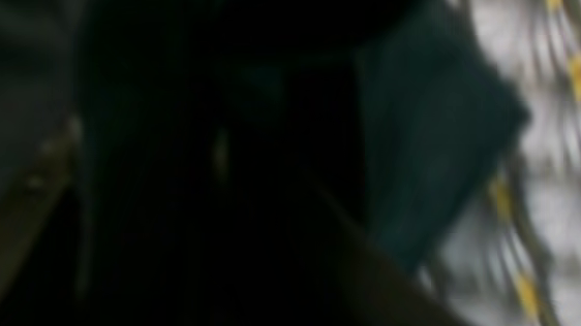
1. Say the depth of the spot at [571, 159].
The spot at [571, 159] sits about 19.0 cm away.
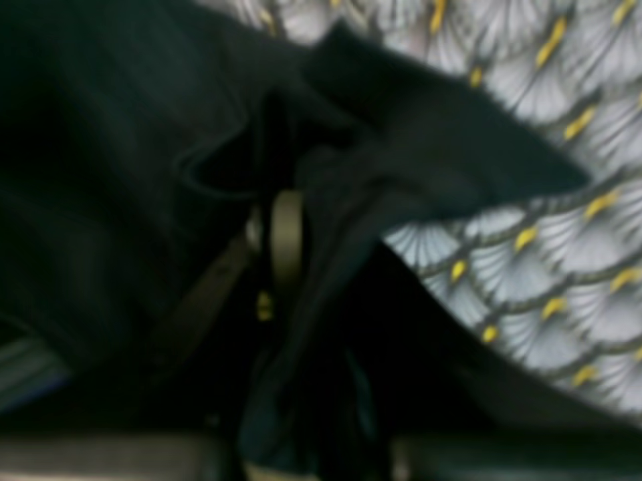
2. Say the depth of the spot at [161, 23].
The spot at [161, 23] sits about 12.7 cm away.
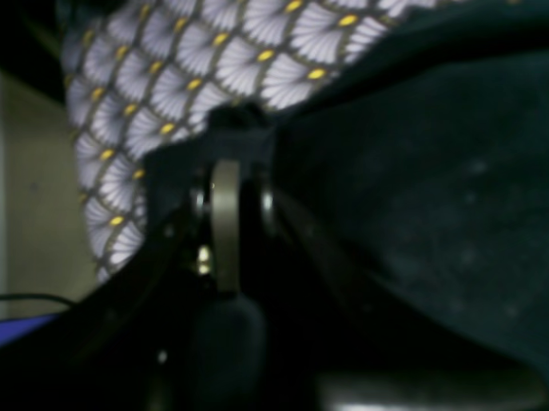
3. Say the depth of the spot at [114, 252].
The spot at [114, 252] sits about 15.6 cm away.
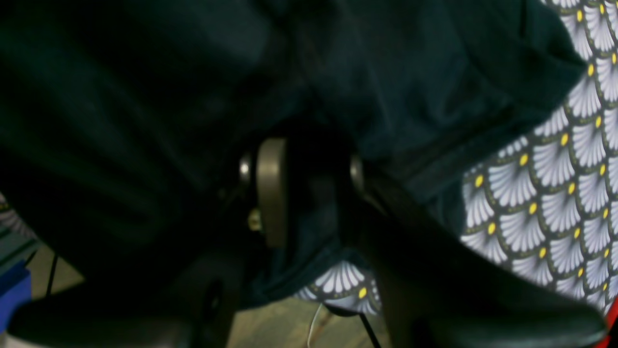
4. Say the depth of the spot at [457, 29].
The spot at [457, 29] sits about 10.2 cm away.
